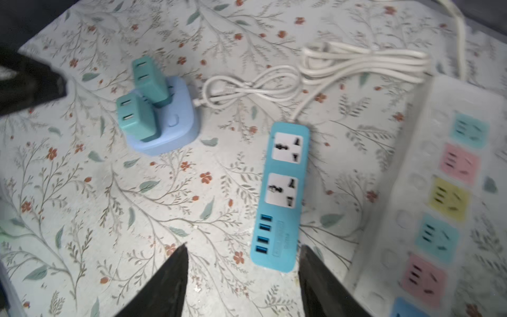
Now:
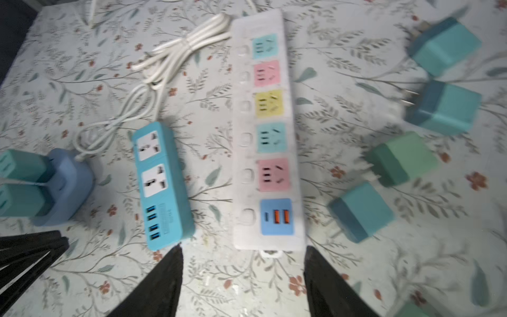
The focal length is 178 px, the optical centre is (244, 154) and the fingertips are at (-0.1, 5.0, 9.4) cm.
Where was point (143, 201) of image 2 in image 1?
[261, 204]
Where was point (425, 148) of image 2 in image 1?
out of view
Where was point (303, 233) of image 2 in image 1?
out of view
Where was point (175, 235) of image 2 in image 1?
[285, 265]
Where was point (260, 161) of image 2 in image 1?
[413, 254]
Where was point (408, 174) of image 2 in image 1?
out of view
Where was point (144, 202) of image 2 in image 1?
[262, 205]
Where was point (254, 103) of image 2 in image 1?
[431, 187]
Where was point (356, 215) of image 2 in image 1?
out of view
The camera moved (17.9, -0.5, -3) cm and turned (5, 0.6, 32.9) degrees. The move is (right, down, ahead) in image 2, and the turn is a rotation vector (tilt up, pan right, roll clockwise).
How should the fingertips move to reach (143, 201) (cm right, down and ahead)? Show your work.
In image 1: (261, 204)
Lens distortion: small
Corrected for the turn = (261, 204) rotated by (-5, -0.6, -32.9) degrees = (289, 203)
Parallax in x = 289 - 143 = 146 px
Pixels from centre = 289 - 244 = 45 px
Depth = (focal length * move right - pixels from centre * move ahead) / parallax = (178 * 17.9 - 45 * (-3)) / 146 = (3186.2 - (-135)) / 146 = 3321.2 / 146 = 22.7 cm
Right of the camera ≈ -12.9 cm
Down from the camera ≈ 5.6 cm
Offset = (right, down, depth) - fingertips = (-12.9, 5.6, 22.7) - (-0.1, 5.0, 9.4) = (-12.8, 0.6, 13.3) cm
Would the fingertips close on that exact spot? no
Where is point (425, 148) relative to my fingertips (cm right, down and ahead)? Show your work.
In image 1: out of view, so can't triangulate
Depth by eye ≈ 17.4 cm
Right of the camera = (x - centre x) * depth / focal length = (425 - 244) * 17.4 / 178 = 17.7 cm
Down from the camera = (y - centre y) * depth / focal length = (148 - 154) * 17.4 / 178 = -0.6 cm
Offset = (right, down, depth) - fingertips = (17.7, -0.6, 17.4) - (-0.1, 5.0, 9.4) = (17.8, -5.6, 8.0) cm
Would the fingertips close on that exact spot? no
